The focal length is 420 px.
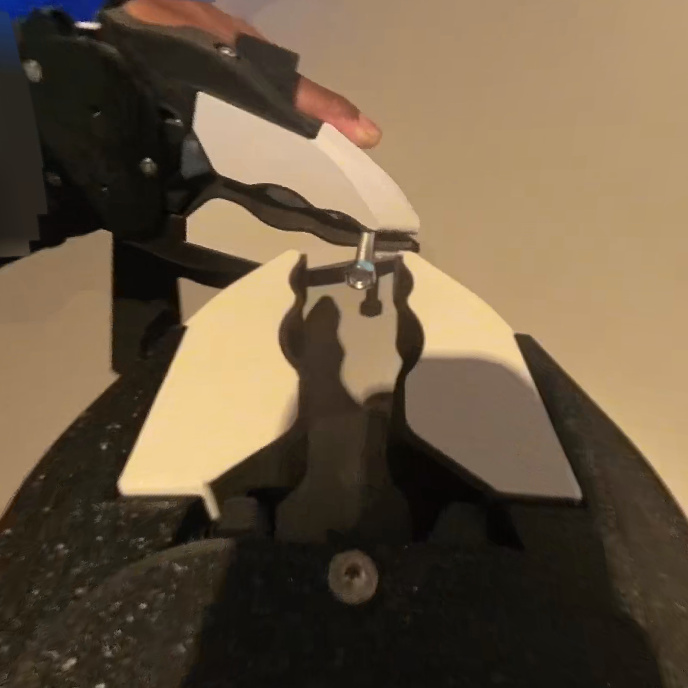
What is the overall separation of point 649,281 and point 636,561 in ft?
0.45

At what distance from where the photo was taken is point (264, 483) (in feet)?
0.25

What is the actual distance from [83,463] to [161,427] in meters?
0.01

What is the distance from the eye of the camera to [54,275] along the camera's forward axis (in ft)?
0.83

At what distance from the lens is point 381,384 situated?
0.17 m

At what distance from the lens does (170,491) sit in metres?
0.07

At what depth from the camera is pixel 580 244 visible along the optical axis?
0.555ft

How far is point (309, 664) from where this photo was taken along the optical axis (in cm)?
4.7

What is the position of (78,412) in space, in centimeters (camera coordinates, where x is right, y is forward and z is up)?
(-12.8, 21.2, -3.1)

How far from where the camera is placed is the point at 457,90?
0.706ft

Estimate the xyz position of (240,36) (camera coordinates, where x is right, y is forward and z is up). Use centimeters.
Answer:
(-3.6, 13.2, 10.7)

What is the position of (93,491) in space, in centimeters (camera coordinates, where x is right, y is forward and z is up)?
(-3.6, 6.5, -2.1)

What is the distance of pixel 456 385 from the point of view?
0.262ft

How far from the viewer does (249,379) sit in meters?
0.08
